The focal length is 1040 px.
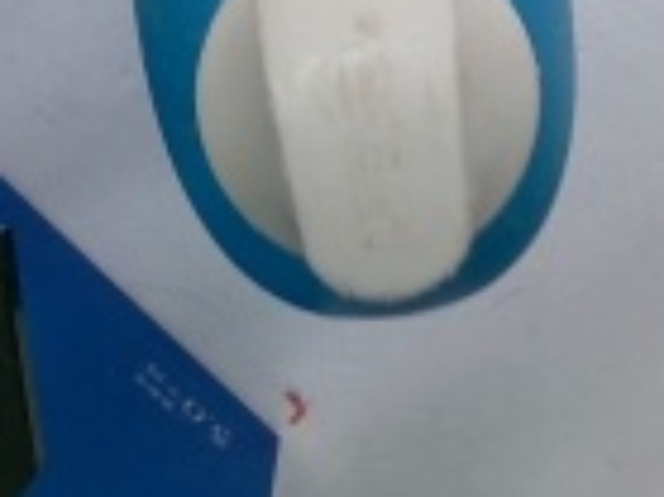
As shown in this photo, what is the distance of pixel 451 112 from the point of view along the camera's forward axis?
0.291 ft

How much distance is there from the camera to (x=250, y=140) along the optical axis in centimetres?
9.5

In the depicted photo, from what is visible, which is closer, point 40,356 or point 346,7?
point 346,7

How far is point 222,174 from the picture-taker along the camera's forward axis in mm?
99

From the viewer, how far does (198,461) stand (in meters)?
0.268

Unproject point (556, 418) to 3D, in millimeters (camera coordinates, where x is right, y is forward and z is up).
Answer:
(71, 319, -53)

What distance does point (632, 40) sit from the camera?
0.283 meters

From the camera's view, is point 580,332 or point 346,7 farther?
point 580,332

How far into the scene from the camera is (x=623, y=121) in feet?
0.952

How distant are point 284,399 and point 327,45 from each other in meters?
0.238

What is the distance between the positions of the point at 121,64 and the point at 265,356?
94 mm

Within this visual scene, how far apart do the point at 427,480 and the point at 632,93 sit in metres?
0.135

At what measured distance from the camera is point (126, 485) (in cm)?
23.4

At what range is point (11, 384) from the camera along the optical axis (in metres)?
0.100

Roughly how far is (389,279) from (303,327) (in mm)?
219

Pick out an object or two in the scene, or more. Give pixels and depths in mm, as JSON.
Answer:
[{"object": "bottle", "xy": [231, 31], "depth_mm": 97}]

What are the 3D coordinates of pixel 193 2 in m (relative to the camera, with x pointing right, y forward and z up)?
(-0.014, 0.111, 0.026)
